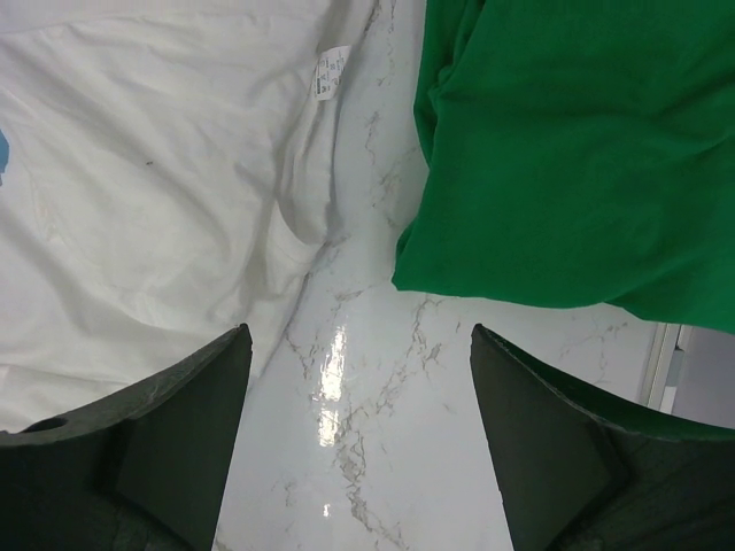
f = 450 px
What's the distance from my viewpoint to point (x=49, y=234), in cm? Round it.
It's roughly 24 centimeters from the lens.

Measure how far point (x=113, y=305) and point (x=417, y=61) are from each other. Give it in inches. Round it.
I get 9 inches.

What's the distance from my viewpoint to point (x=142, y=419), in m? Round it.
It's 0.08 meters away.

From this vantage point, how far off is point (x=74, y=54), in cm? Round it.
22 centimeters, roughly.

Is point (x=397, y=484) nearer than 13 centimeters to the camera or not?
No.

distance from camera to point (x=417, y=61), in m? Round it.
Roughly 0.25 meters from the viewpoint.

